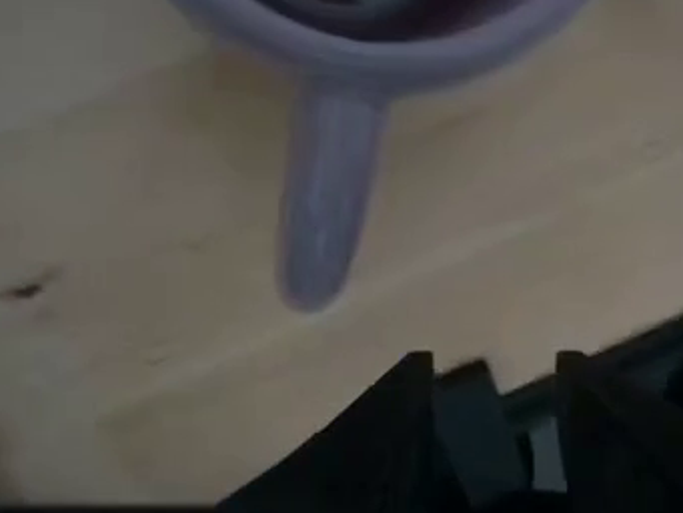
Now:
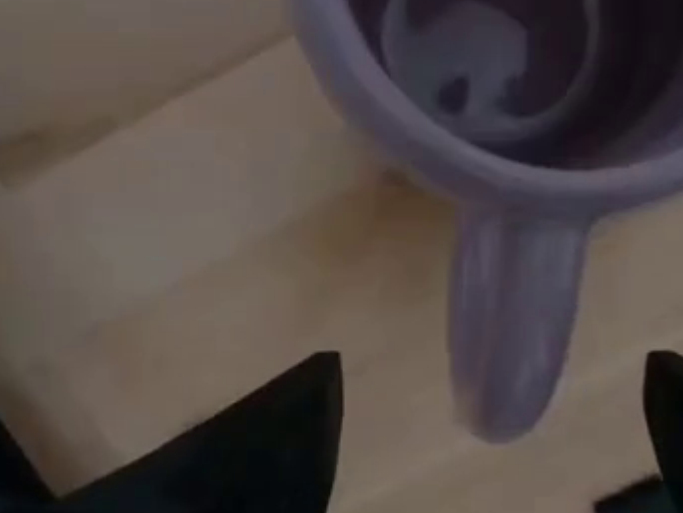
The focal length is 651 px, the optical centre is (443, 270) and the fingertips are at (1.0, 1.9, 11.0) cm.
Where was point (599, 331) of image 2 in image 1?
[433, 217]
